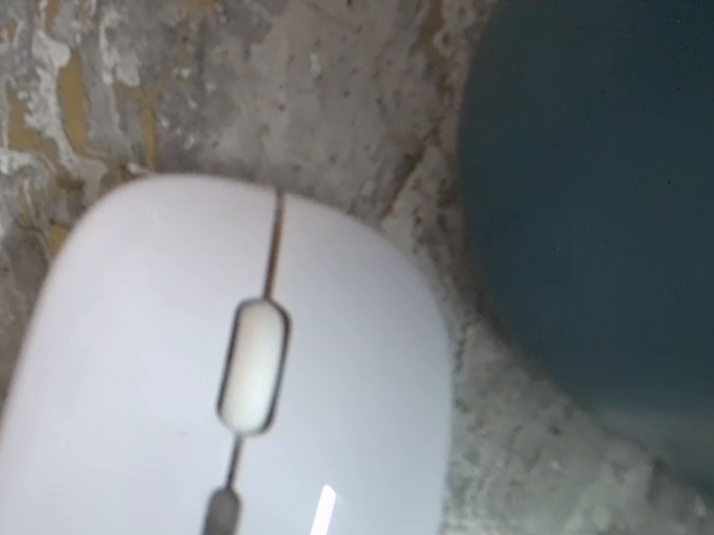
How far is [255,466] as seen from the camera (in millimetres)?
74

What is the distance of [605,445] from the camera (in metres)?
0.12

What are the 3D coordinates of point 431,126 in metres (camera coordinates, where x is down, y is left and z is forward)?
(-0.020, -0.010, 0.112)

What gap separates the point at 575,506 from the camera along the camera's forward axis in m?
0.11

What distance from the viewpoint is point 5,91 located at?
0.09m

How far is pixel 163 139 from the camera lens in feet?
0.32

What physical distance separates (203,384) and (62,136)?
4.5cm

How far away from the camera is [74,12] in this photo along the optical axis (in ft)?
0.31

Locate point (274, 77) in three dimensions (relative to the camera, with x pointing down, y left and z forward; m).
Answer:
(-0.027, 0.013, 0.104)

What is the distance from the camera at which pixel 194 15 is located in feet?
0.33

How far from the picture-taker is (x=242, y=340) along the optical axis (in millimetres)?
76

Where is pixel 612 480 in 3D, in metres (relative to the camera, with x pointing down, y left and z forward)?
(0.031, -0.037, 0.114)

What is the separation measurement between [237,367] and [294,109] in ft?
0.15

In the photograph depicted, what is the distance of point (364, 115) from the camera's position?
0.11 m
